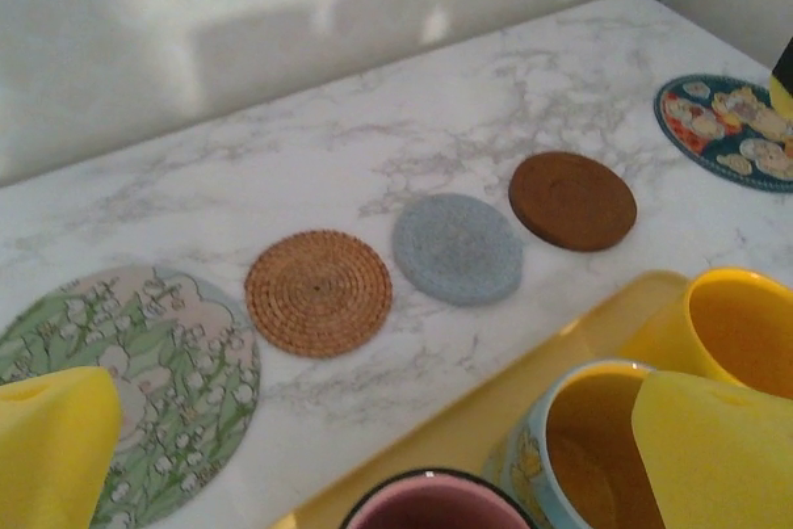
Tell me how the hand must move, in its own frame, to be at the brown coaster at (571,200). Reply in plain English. Measured from the fingertips in the gripper's own frame, the brown coaster at (571,200) lies 16.8 cm to the right, 11.9 cm down and 34.1 cm forward.
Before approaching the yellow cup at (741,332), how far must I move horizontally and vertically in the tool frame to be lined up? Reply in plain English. The in-plane displacement from the gripper axis to the yellow cup at (741,332) amounts to 22.3 cm to the right and 13.1 cm down.
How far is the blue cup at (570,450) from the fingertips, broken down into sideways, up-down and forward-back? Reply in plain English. About 11.8 cm to the right, 19.4 cm down and 14.1 cm forward.
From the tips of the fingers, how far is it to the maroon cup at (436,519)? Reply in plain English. It measures 19.5 cm.
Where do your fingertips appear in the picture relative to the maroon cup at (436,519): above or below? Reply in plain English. The fingertips appear above the maroon cup at (436,519) in the picture.
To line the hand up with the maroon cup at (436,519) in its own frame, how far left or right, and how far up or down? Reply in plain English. The alignment correction needed for the maroon cup at (436,519) in the gripper's frame is 3.0 cm to the right and 17.4 cm down.
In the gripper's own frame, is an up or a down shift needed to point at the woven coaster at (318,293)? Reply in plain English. In the gripper's frame, pointing straight at the woven coaster at (318,293) requires the gripper to move down.
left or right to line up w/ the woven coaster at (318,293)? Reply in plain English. Left, judging by the image.
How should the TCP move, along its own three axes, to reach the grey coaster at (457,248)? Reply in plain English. Measured from the fingertips in the gripper's frame, the grey coaster at (457,248) lies 6.3 cm to the right, 13.6 cm down and 28.5 cm forward.
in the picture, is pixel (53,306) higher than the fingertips Yes.
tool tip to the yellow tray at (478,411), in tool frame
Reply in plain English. 6.6 cm to the right, 18.8 cm down and 16.6 cm forward to reach the yellow tray.
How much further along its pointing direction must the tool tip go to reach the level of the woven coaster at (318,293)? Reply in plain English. 23.9 cm in the pointing direction.
